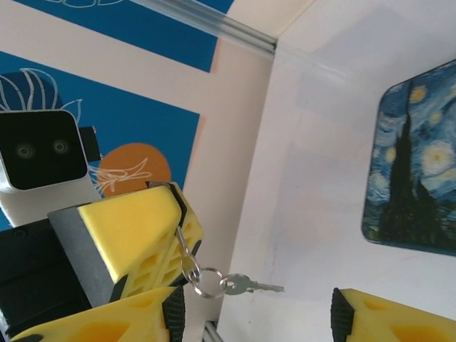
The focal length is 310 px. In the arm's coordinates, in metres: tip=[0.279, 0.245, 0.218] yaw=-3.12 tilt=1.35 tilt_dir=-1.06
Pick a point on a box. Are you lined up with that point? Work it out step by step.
Box: pixel (447, 175)
Going straight down, the gripper lands: right of the picture
Offset right in the picture ≈ -0.002 m
Offset up in the picture ≈ 0.090 m
Picture right, in the arm's axes = (cos(yaw), sin(yaw)) = (cos(-3.12), sin(-3.12)) = (-1.000, -0.022)
Picture up, in the arm's axes = (-sin(yaw), cos(yaw)) = (0.022, -1.000)
Move = offset right · picture right + offset up · picture up = -0.002 · (-1.000, -0.022) + 0.090 · (0.022, -1.000) = (0.004, -0.090) m
Goal = tip + move = (0.279, 0.245) + (0.004, -0.090) = (0.283, 0.155) m
Distance to move = √(0.004² + (-0.090)²) = 0.090 m
Lined up (within 0.02 m)? 0.090 ≥ 0.02, so no
